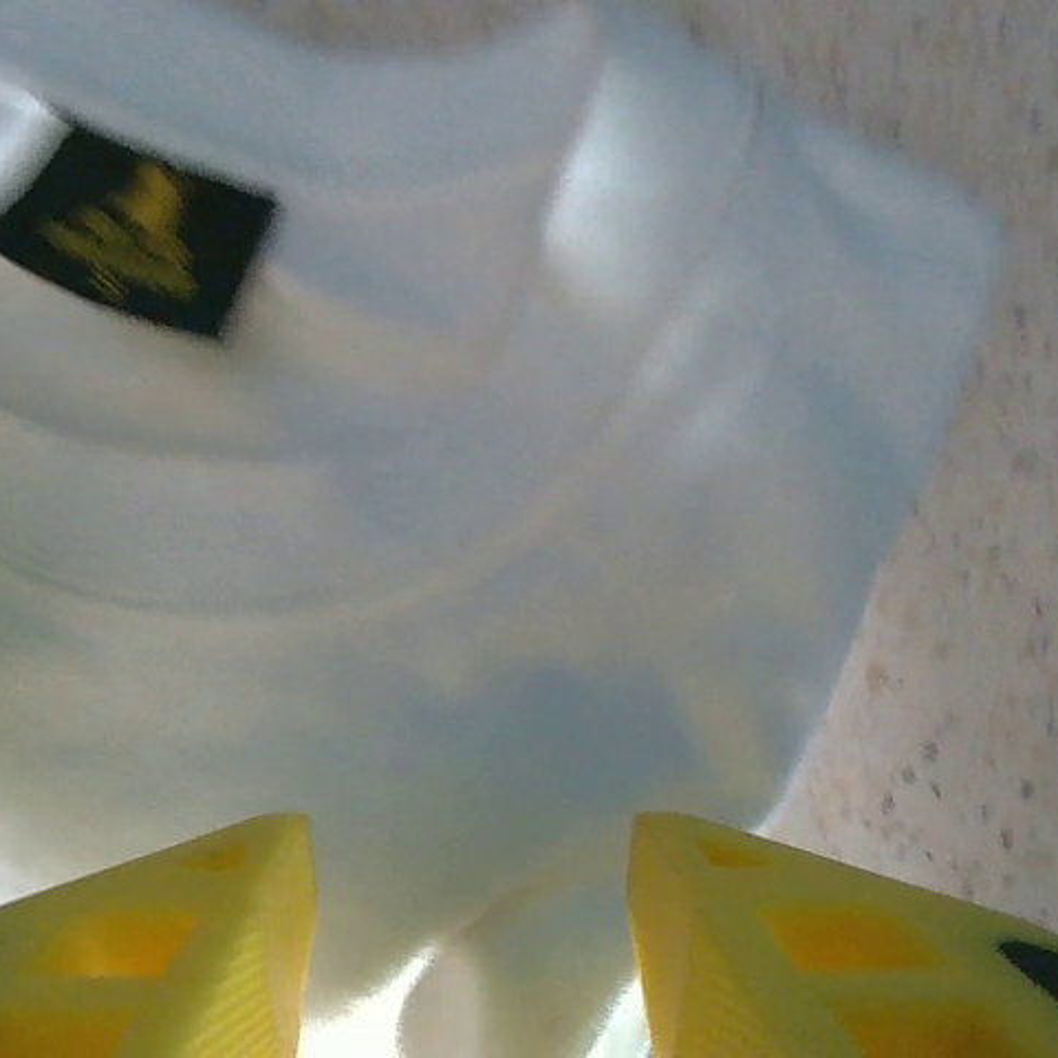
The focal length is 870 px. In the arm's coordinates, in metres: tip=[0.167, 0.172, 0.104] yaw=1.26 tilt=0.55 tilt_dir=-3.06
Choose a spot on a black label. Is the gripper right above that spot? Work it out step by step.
Black label: pixel (155, 241)
Spot straight below the gripper: (568, 720)
Gap right in the picture: about -0.060 m
Gap up in the picture: about 0.086 m
Picture right, in the arm's axes = (cos(yaw), sin(yaw)) = (cos(1.26), sin(1.26)) = (0.306, 0.952)
Picture up, in the arm's axes = (-sin(yaw), cos(yaw)) = (-0.952, 0.306)
Move = gap right * picture right + gap up * picture up = -0.060 * (0.306, 0.952) + 0.086 * (-0.952, 0.306) = (-0.100, -0.031) m
New position = tip + move = (0.167, 0.172) + (-0.100, -0.031) = (0.067, 0.141) m
Distance to move = sqrt((-0.100)^2 + (-0.031)^2) = 0.105 m
Lined up (within 0.02 m)? 0.105 >= 0.02, so no
